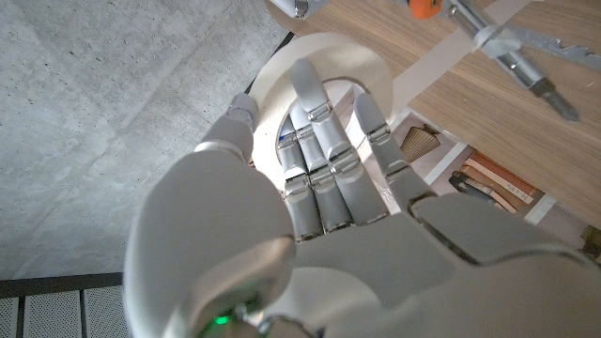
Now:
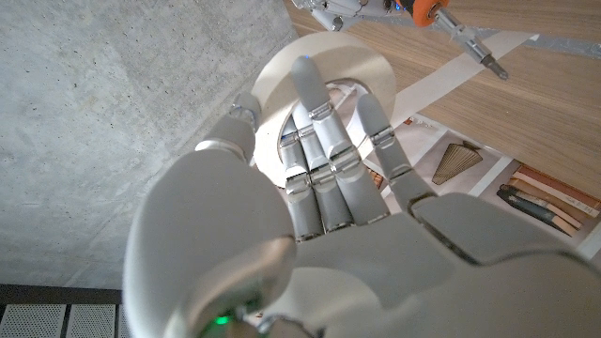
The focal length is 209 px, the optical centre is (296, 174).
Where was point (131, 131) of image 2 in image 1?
[60, 108]
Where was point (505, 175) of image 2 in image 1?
[459, 161]
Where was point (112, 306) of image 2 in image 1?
[74, 293]
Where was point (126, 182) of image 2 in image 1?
[65, 166]
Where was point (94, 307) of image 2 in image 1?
[53, 296]
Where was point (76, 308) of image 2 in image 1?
[31, 299]
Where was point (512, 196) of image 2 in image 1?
[462, 183]
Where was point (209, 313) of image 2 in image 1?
on the gripper
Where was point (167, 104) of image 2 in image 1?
[102, 74]
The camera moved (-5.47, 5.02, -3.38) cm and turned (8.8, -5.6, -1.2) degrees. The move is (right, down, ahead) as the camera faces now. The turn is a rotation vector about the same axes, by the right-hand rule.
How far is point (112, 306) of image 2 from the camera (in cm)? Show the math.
Same point in image 1: (74, 293)
Lens distortion: small, but non-square pixels can throw off triangulation
Estimated depth: about 108.8 cm
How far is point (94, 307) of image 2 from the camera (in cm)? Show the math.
Same point in image 1: (53, 296)
Lens distortion: small, but non-square pixels can throw off triangulation
Estimated depth: about 103.0 cm
